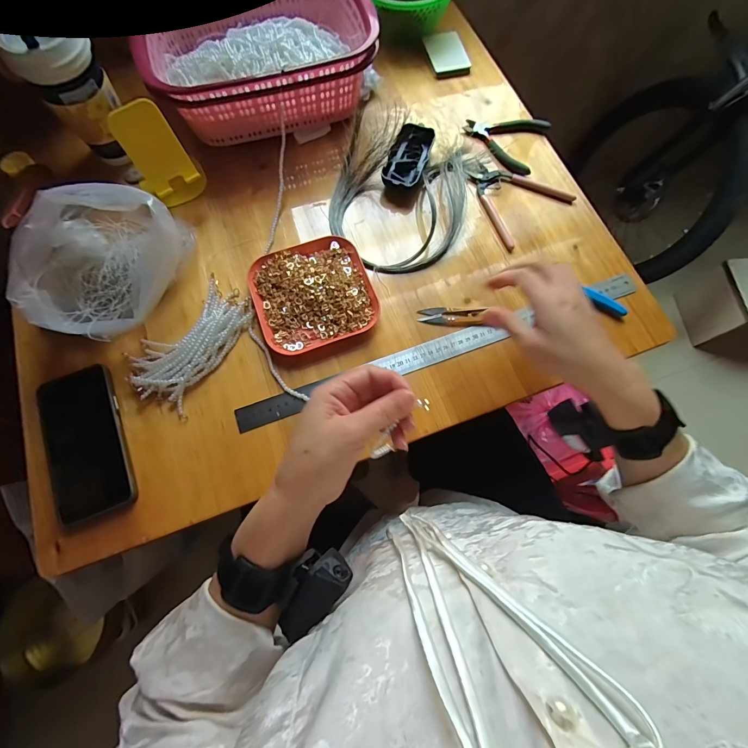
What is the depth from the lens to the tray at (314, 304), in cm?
45.1
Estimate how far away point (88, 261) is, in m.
0.345
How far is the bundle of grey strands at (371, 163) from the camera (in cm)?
48.9
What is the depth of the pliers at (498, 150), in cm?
54.1
